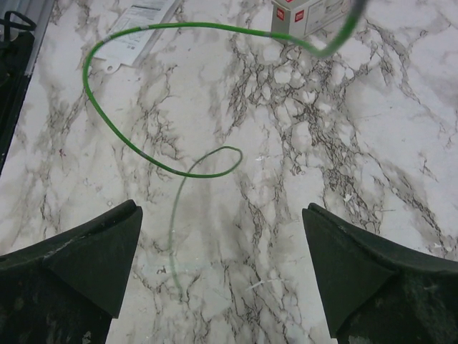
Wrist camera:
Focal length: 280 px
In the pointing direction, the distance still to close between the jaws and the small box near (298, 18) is 11.2 in.
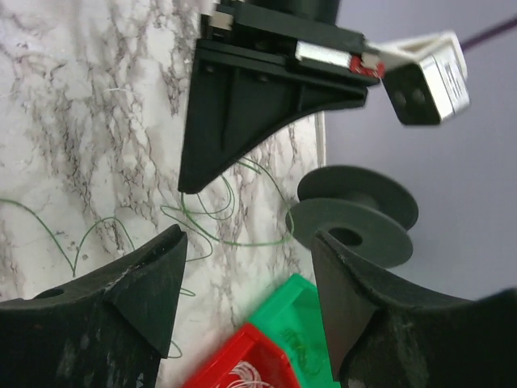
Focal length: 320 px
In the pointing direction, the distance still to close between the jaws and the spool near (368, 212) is 6.9 in.
